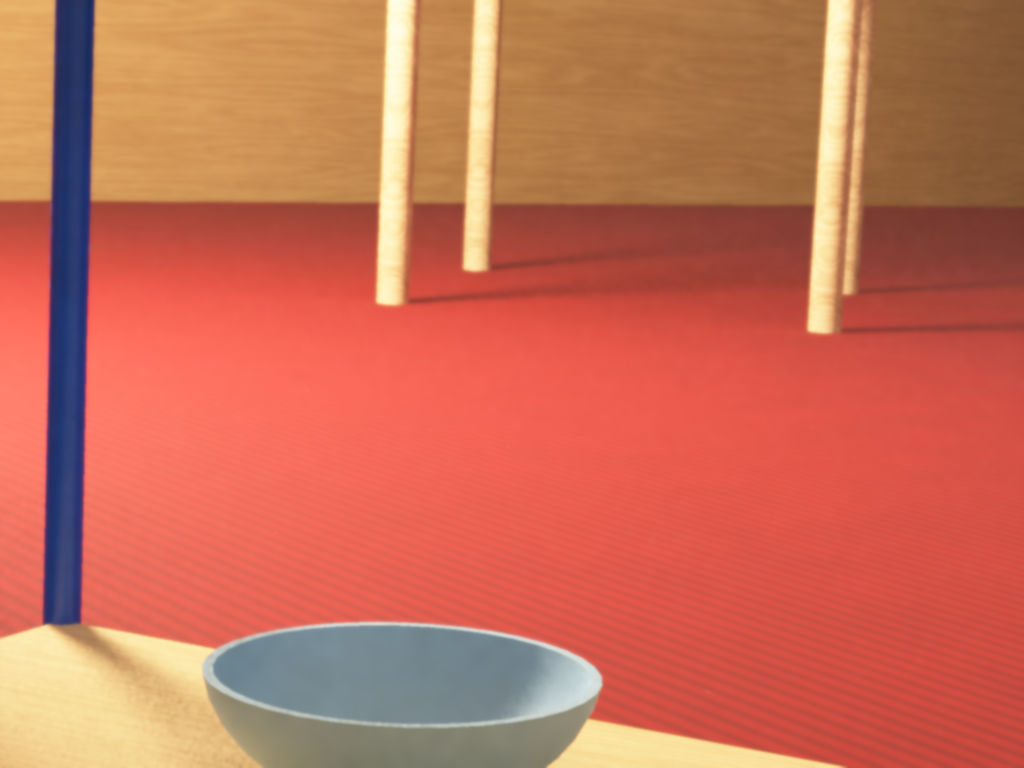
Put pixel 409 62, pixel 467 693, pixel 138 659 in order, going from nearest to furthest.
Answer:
pixel 467 693 → pixel 138 659 → pixel 409 62

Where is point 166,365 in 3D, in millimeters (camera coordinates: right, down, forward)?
(-235, -13, 1591)

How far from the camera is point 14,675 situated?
0.741m

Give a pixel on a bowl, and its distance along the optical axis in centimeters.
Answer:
(399, 692), 68.8 centimeters

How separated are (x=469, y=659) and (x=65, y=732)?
120mm

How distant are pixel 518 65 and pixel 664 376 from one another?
1993mm

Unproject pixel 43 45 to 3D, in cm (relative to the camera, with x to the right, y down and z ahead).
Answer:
(-63.1, -45.6, 314.7)

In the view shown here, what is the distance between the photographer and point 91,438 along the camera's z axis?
1283 millimetres

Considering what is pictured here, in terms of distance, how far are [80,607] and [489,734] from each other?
0.854 feet

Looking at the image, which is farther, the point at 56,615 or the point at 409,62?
the point at 409,62

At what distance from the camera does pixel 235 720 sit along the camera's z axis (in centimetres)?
61.2

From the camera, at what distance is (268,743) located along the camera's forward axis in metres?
0.605

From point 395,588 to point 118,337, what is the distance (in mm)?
822

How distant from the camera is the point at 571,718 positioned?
2.021 feet

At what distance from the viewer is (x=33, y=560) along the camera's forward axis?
975 millimetres

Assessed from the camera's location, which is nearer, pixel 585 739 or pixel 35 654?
pixel 585 739

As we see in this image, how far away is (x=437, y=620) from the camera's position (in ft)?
2.966

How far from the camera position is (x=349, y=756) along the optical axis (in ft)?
1.950
